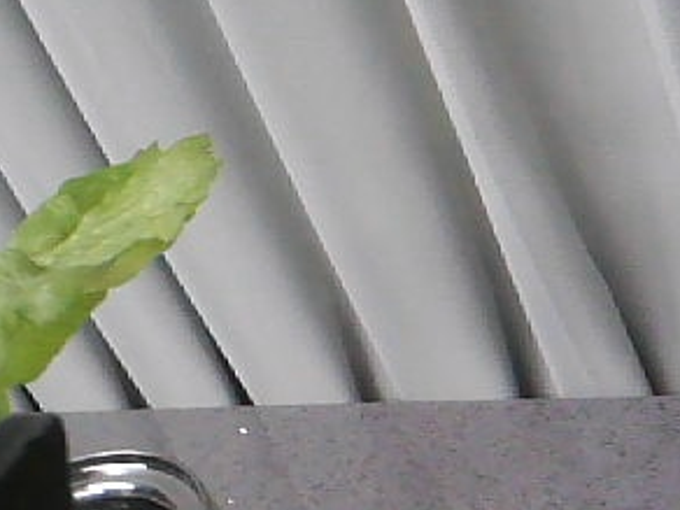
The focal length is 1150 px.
**Question:** the spot at (50,87) further from lens than the spot at (592,224)
**Answer:** yes

**Question:** How far apart, point to point, are the spot at (334,429) and the spot at (592,224)?
**Answer:** about 27.5 centimetres

**Question:** How far away from the viewer does the spot at (560,164) sit?
**Answer:** about 64.3 centimetres

**Question:** Is the spot at (313,278) less than 200 centimetres out from the lens?
**Answer:** yes

**Question:** Which one is closer to the lens, the spot at (334,429) or the spot at (443,78), in this image?
**Answer:** the spot at (443,78)

**Question:** Find the real distance, not the image one, between the spot at (50,87) and the spot at (443,78).
**Answer:** about 31.6 centimetres

**Question:** The spot at (285,71) — depth?
**Answer:** about 67.7 centimetres

